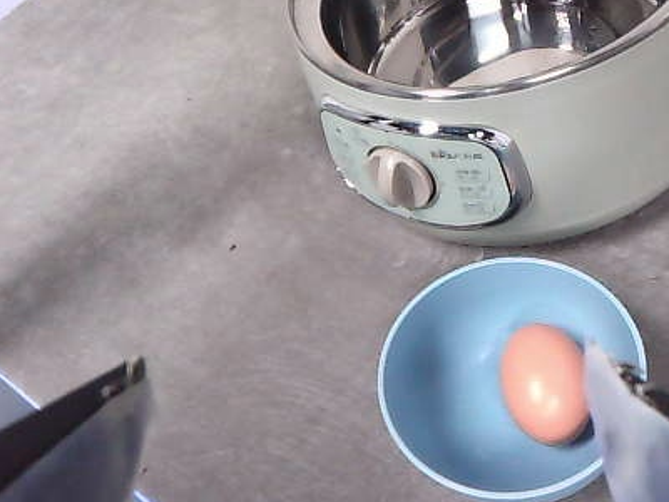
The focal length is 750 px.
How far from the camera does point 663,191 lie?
1.327ft

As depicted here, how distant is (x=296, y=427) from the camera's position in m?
0.422

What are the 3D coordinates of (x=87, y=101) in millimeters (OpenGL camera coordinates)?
(-220, 134, -687)

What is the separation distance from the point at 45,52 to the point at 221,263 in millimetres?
385

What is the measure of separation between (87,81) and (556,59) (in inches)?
17.12

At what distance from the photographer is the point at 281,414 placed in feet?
1.412

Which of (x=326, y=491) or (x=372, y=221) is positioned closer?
(x=326, y=491)

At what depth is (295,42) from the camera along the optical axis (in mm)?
416

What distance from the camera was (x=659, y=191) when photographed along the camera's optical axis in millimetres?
399

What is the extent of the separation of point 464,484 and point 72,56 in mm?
594

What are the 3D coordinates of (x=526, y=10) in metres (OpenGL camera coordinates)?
(0.127, 0.159, -0.491)

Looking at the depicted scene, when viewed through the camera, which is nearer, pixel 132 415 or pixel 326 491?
pixel 132 415

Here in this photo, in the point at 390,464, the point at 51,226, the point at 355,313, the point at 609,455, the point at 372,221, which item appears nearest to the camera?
the point at 609,455

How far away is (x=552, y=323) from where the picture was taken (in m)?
0.378

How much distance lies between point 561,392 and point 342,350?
13.9 centimetres

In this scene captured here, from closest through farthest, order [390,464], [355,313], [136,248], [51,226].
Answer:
[390,464]
[355,313]
[136,248]
[51,226]

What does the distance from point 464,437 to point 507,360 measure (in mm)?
44

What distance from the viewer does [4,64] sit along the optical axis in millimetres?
777

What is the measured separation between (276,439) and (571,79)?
0.245 meters

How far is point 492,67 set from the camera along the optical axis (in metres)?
0.506

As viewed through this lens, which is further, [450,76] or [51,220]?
[51,220]

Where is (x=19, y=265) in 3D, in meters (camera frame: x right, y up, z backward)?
(-0.235, -0.010, -0.581)

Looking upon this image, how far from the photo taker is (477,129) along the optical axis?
352mm
